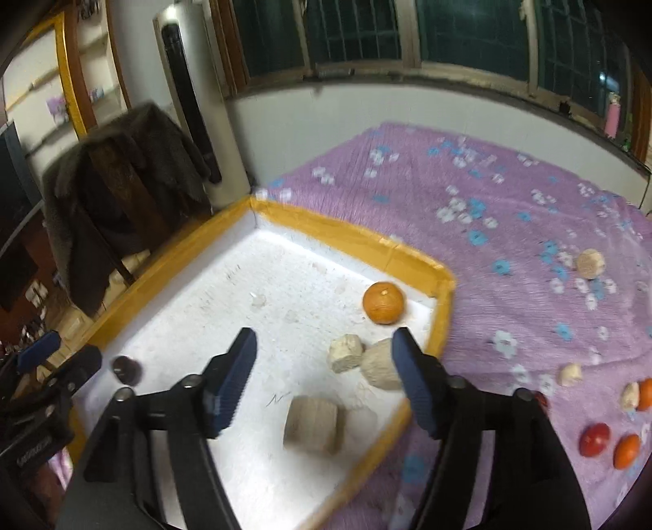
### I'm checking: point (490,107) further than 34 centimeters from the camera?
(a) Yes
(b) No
(a)

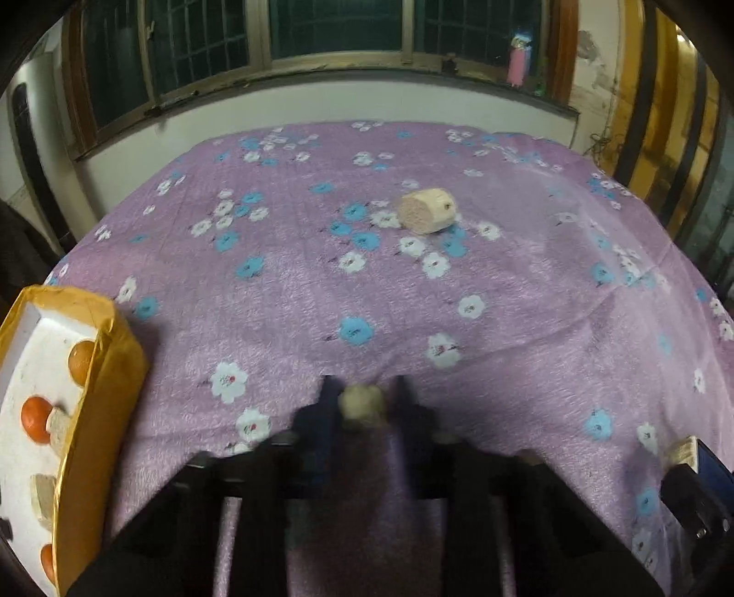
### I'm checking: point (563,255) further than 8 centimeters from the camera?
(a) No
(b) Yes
(b)

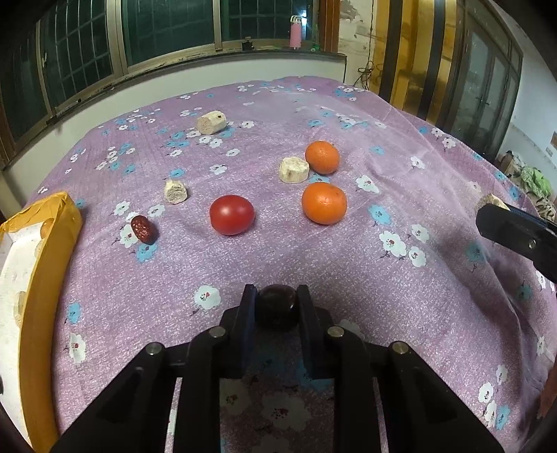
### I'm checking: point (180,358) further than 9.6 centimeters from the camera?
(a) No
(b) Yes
(a)

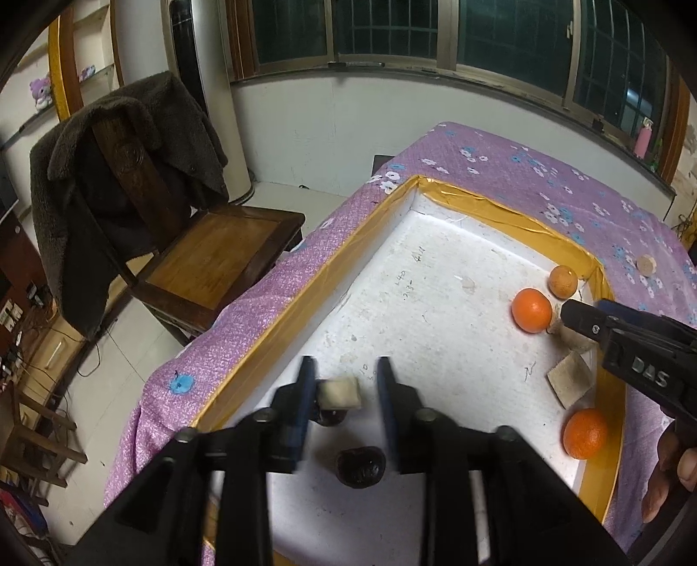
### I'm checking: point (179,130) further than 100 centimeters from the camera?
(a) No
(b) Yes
(a)

